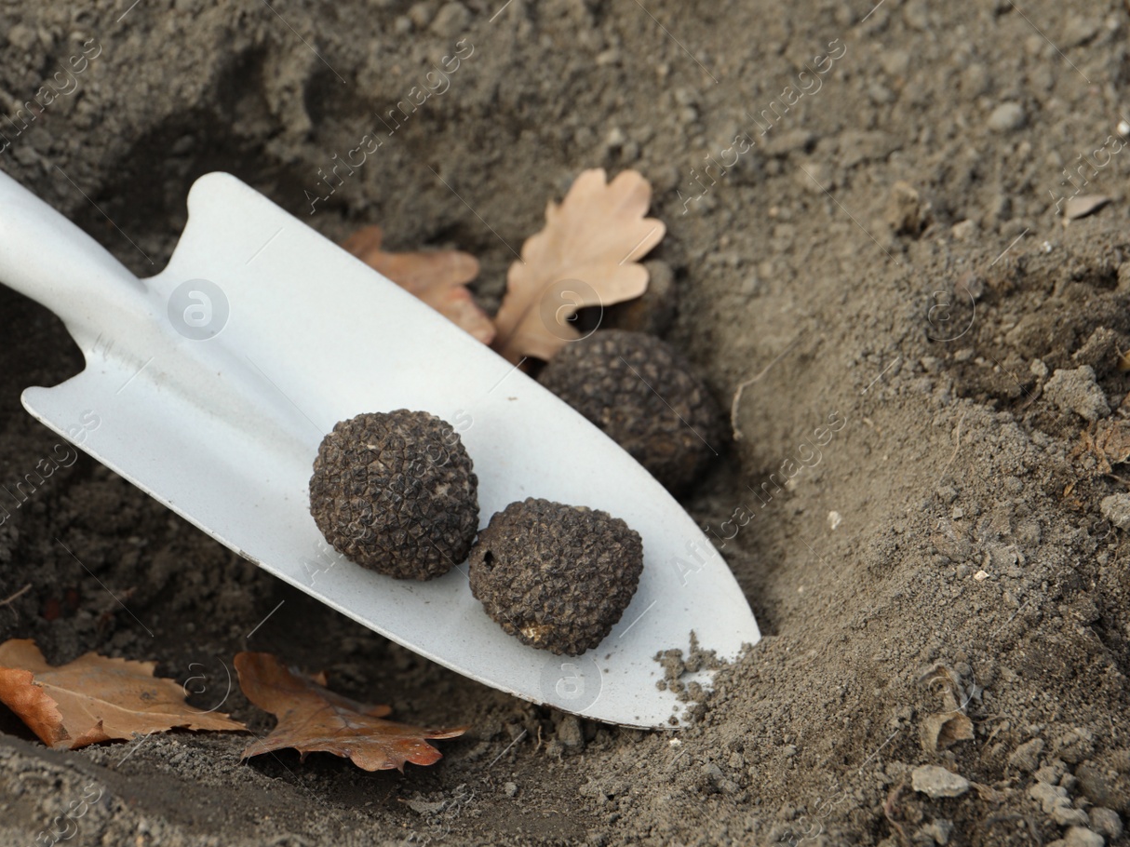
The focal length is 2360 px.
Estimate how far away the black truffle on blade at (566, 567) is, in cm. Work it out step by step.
Endpoints: (468, 568), (643, 568)
Actual size ~ 3.7 cm
Size in pixels = 643 - 468 = 175 px
Distance from the camera = focal length * actual size / size in pixels = 2360 * 3.7 / 175 = 49.9 cm
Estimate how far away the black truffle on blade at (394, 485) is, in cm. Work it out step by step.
Endpoints: (400, 409), (400, 579)
Actual size ~ 3.6 cm
Size in pixels = 579 - 409 = 170 px
Distance from the camera = focal length * actual size / size in pixels = 2360 * 3.6 / 170 = 50.0 cm
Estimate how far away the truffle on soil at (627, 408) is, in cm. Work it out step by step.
Endpoints: (567, 343), (710, 462)
Actual size ~ 4.3 cm
Size in pixels = sqrt((710 - 567)**2 + (462 - 343)**2) = 186 px
Distance from the camera = focal length * actual size / size in pixels = 2360 * 4.3 / 186 = 54.6 cm
